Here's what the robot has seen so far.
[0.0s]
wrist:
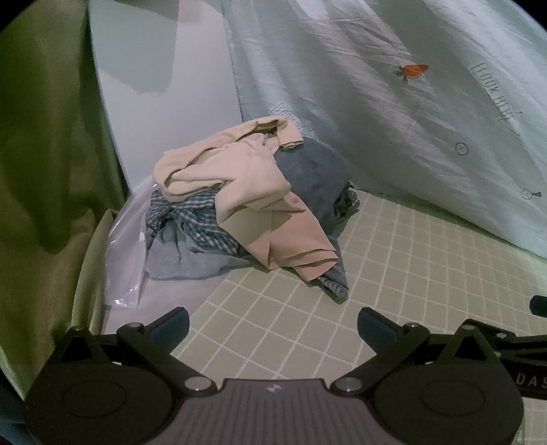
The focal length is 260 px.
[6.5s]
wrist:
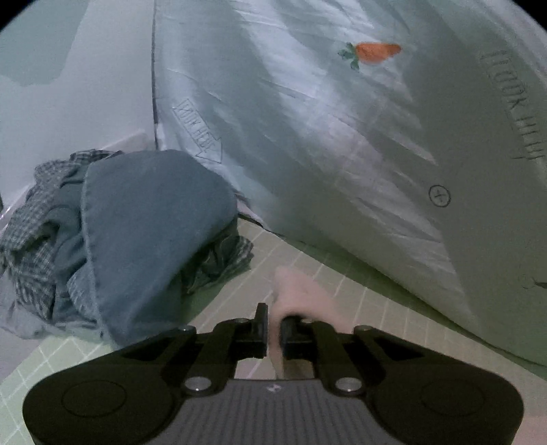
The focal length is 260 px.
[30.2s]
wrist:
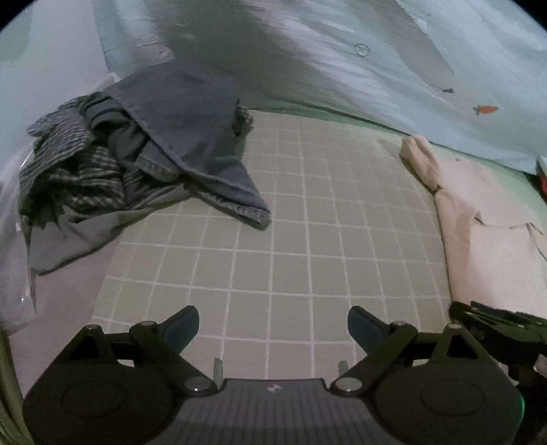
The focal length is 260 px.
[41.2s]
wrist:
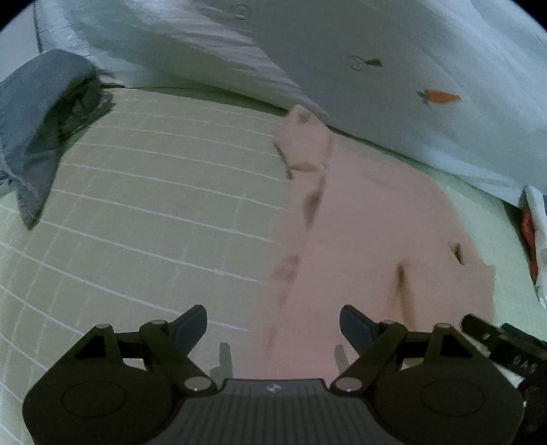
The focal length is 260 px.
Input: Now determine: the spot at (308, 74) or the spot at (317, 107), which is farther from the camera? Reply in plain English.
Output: Between the spot at (317, 107) and the spot at (308, 74), the one that lies farther from the camera is the spot at (317, 107).
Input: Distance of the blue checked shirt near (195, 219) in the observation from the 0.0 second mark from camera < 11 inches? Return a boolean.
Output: False
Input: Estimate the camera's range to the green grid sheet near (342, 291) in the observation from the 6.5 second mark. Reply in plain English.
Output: From the lens, the green grid sheet near (342, 291) in the observation from the 6.5 second mark is about 13.7 inches away.
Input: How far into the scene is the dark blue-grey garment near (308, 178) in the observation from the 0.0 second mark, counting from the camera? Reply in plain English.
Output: The scene depth at the dark blue-grey garment near (308, 178) in the observation from the 0.0 second mark is 17.8 inches.
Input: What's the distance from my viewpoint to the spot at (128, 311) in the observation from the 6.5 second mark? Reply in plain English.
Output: The depth of the spot at (128, 311) in the observation from the 6.5 second mark is 8.7 inches.
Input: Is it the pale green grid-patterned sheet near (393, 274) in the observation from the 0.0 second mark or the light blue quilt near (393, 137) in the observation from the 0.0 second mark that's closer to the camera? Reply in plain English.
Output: Of the two, the pale green grid-patterned sheet near (393, 274) in the observation from the 0.0 second mark and the light blue quilt near (393, 137) in the observation from the 0.0 second mark, the one nearest the camera is the pale green grid-patterned sheet.
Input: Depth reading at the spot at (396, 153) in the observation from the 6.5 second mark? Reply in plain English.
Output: In camera coordinates, the spot at (396, 153) in the observation from the 6.5 second mark has a depth of 9.7 inches.
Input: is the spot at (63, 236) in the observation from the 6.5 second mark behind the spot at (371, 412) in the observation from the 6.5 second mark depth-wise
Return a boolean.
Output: True
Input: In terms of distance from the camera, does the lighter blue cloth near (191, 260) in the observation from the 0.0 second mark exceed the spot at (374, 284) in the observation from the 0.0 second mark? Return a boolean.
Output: True
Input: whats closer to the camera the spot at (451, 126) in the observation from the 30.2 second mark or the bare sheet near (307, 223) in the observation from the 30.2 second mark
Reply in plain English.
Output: Of the spot at (451, 126) in the observation from the 30.2 second mark and the bare sheet near (307, 223) in the observation from the 30.2 second mark, the shallower in depth is the bare sheet near (307, 223) in the observation from the 30.2 second mark.
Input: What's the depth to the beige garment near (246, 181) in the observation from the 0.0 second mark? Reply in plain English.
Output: Relative to the camera, the beige garment near (246, 181) in the observation from the 0.0 second mark sits at a depth of 16.0 inches.
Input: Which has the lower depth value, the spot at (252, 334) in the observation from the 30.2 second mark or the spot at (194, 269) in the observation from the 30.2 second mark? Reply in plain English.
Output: Comparing how far the spot at (252, 334) in the observation from the 30.2 second mark and the spot at (194, 269) in the observation from the 30.2 second mark are from the camera, the nearer is the spot at (252, 334) in the observation from the 30.2 second mark.
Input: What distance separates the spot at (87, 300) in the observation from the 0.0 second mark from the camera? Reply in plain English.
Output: The scene depth at the spot at (87, 300) in the observation from the 0.0 second mark is 14.9 inches.
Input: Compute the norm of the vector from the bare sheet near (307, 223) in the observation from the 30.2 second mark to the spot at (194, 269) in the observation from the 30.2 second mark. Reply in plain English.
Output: The spot at (194, 269) in the observation from the 30.2 second mark lies at a distance from the bare sheet near (307, 223) in the observation from the 30.2 second mark of about 5.4 inches.
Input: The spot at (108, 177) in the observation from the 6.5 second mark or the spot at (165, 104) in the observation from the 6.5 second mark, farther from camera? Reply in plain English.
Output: Between the spot at (108, 177) in the observation from the 6.5 second mark and the spot at (165, 104) in the observation from the 6.5 second mark, the greater distance from the camera belongs to the spot at (165, 104) in the observation from the 6.5 second mark.
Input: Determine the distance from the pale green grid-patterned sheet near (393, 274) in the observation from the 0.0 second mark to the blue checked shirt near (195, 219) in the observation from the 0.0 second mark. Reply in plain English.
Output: The straight-line distance between the pale green grid-patterned sheet near (393, 274) in the observation from the 0.0 second mark and the blue checked shirt near (195, 219) in the observation from the 0.0 second mark is 13.7 inches.
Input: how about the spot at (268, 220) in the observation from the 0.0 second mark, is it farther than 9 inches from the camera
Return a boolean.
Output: True
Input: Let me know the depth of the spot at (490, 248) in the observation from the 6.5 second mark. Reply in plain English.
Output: Along the camera's viewing axis, the spot at (490, 248) in the observation from the 6.5 second mark is 8.9 inches out.
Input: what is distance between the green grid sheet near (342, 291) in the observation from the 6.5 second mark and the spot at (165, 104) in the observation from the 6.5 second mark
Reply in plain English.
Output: The distance of the green grid sheet near (342, 291) in the observation from the 6.5 second mark from the spot at (165, 104) in the observation from the 6.5 second mark is about 19.1 inches.
